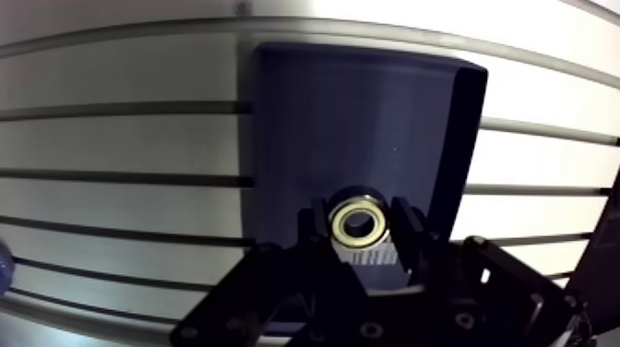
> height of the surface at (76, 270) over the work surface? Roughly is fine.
around 0 inches
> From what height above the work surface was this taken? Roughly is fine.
around 8 inches
